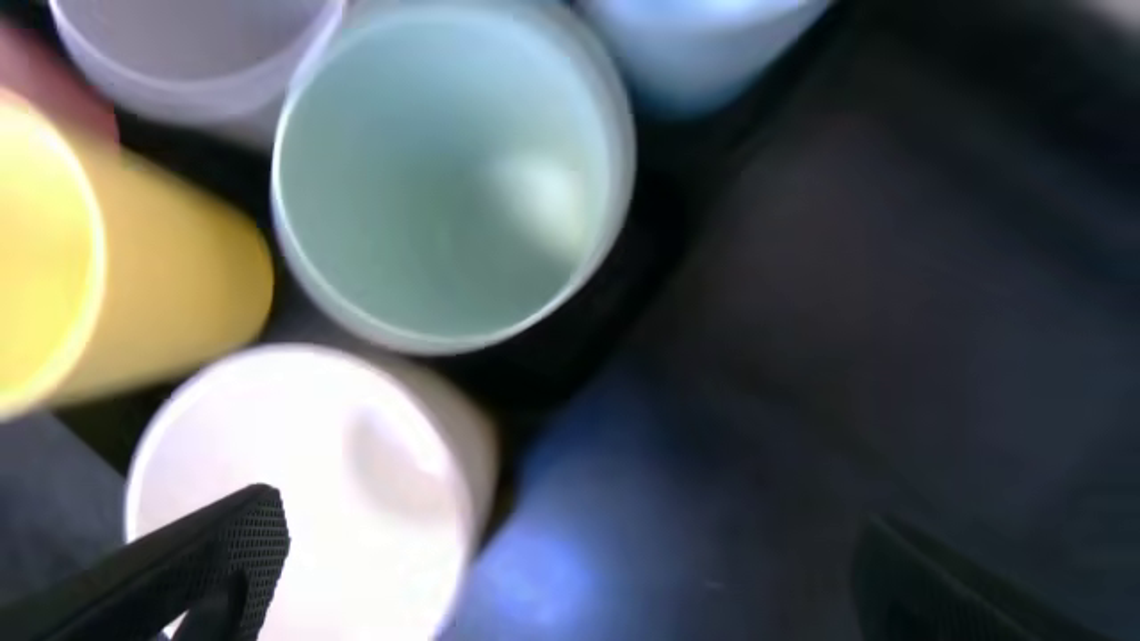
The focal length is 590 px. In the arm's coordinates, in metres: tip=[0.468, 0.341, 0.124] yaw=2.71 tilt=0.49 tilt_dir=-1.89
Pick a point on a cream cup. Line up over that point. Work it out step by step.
Cream cup: pixel (305, 481)
Where the gripper would land: (588, 427)
Offset right in the image ≈ -0.082 m
Offset up in the image ≈ -0.013 m
Image right, in the arm's axes = (cos(yaw), sin(yaw)) = (cos(2.71), sin(2.71)) = (-0.908, 0.418)
Image up, in the arm's axes = (-sin(yaw), cos(yaw)) = (-0.418, -0.908)
Move = offset right × image right + offset up × image up = -0.082 × (-0.908, 0.418) + (-0.013) × (-0.418, -0.908) = (0.080, -0.022) m
Target = tip + move = (0.468, 0.341) + (0.080, -0.022) = (0.548, 0.319) m
Distance to move = √(0.080² + (-0.022)²) = 0.083 m
Lined up to begin with (within 0.02 m)? 0.083 ≥ 0.02, so no
